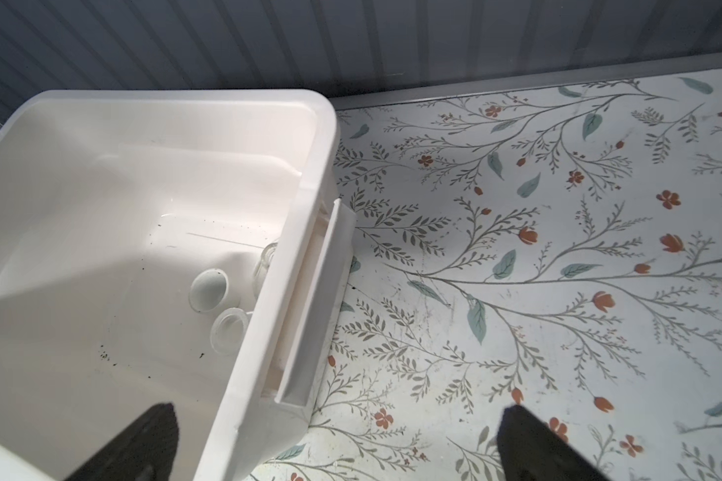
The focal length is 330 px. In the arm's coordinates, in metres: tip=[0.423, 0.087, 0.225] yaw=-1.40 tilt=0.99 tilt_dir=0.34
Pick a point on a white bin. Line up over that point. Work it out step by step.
White bin: at (44, 331)
Where the gripper would land: (399, 426)
Offset right in the picture: about -0.322 m
Offset up in the picture: about 0.076 m
Picture right, in the arm's axes = (cos(yaw), sin(yaw)) = (cos(-1.40), sin(-1.40)) = (0.170, -0.985)
Picture up, in the arm's axes = (-sin(yaw), cos(yaw)) = (0.985, 0.170)
Move = offset right * picture right + offset up * picture up = -0.322 * (0.170, -0.985) + 0.076 * (0.985, 0.170) = (0.020, 0.330) m
New position = tip + move = (0.423, 0.087) + (0.020, 0.330) = (0.443, 0.417) m
Length of the move = sqrt(0.020^2 + 0.330^2) = 0.331 m
Lined up before moving (within 0.02 m)? 0.331 >= 0.02, so no
